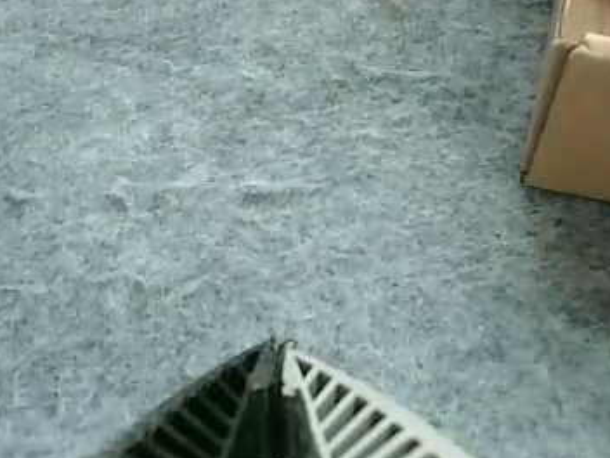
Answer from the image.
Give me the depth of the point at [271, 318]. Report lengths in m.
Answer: approximately 0.179 metres
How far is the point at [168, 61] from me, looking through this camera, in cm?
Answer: approximately 21.4 centimetres
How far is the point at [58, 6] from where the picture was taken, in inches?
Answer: approximately 8.9 inches
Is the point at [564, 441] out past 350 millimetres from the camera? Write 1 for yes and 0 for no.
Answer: 0
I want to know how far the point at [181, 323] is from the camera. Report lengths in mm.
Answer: approximately 182 millimetres
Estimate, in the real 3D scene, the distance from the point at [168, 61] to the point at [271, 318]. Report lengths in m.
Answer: approximately 0.080 metres
